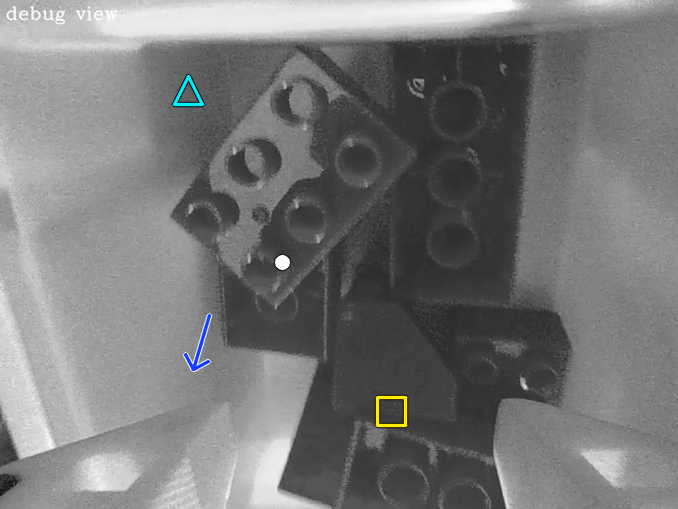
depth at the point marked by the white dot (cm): 10.5
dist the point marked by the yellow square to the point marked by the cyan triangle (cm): 9.5
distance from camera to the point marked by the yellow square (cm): 12.3
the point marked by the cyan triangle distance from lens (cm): 11.8
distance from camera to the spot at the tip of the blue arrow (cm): 13.5
